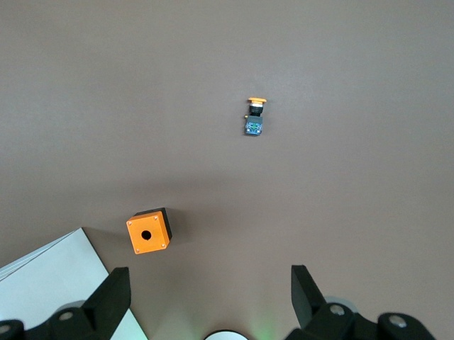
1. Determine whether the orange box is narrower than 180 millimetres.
yes
